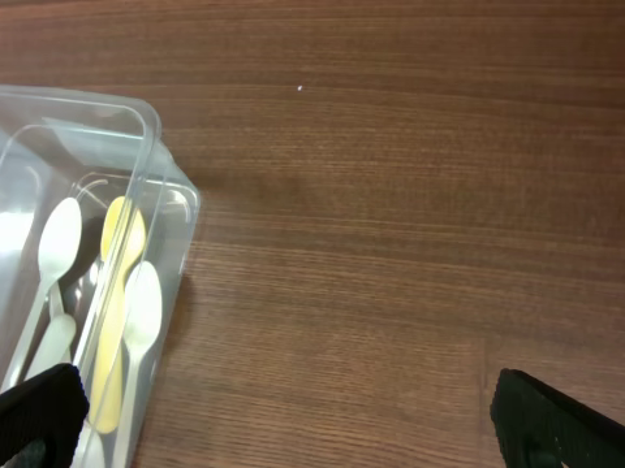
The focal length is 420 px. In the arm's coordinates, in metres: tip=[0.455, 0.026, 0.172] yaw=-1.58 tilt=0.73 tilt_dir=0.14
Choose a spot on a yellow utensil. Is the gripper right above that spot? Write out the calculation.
Yellow utensil: pixel (104, 410)
Going straight down, the gripper lands at: (327, 370)
Gap right in the picture ≈ -0.143 m
Gap up in the picture ≈ -0.026 m
Picture right, in the arm's axes = (cos(yaw), sin(yaw)) = (cos(-1.58), sin(-1.58)) = (-0.009, -1.000)
Picture up, in the arm's axes = (-sin(yaw), cos(yaw)) = (1.000, -0.009)
Move = gap right × picture right + gap up × picture up = -0.143 × (-0.009, -1.000) + (-0.026) × (1.000, -0.009) = (-0.025, 0.143) m
Target = tip + move = (0.455, 0.026) + (-0.025, 0.143) = (0.430, 0.169) m
Length of the move = √((-0.025)² + 0.143²) = 0.145 m
Lined up (within 0.02 m)? 0.145 ≥ 0.02, so no
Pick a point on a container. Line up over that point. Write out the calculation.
Container: pixel (33, 147)
Going straight down, the gripper lands at: (327, 370)
Gap right in the picture ≈ -0.200 m
Gap up in the picture ≈ 0.147 m
Picture right, in the arm's axes = (cos(yaw), sin(yaw)) = (cos(-1.58), sin(-1.58)) = (-0.009, -1.000)
Picture up, in the arm's axes = (-sin(yaw), cos(yaw)) = (1.000, -0.009)
Move = gap right × picture right + gap up × picture up = -0.200 × (-0.009, -1.000) + 0.147 × (1.000, -0.009) = (0.149, 0.199) m
Target = tip + move = (0.455, 0.026) + (0.149, 0.199) = (0.604, 0.225) m
Length of the move = √(0.149² + 0.199²) = 0.249 m
Lined up already (within 0.02 m)? 0.249 ≥ 0.02, so no
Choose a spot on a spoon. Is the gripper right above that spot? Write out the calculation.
Spoon: pixel (61, 232)
Going straight down, the gripper lands at: (327, 370)
Gap right in the picture ≈ -0.189 m
Gap up in the picture ≈ 0.093 m
Picture right, in the arm's axes = (cos(yaw), sin(yaw)) = (cos(-1.58), sin(-1.58)) = (-0.009, -1.000)
Picture up, in the arm's axes = (-sin(yaw), cos(yaw)) = (1.000, -0.009)
Move = gap right × picture right + gap up × picture up = -0.189 × (-0.009, -1.000) + 0.093 × (1.000, -0.009) = (0.095, 0.188) m
Target = tip + move = (0.455, 0.026) + (0.095, 0.188) = (0.550, 0.214) m
Length of the move = √(0.095² + 0.188²) = 0.211 m
Lined up (within 0.02 m)? 0.211 ≥ 0.02, so no
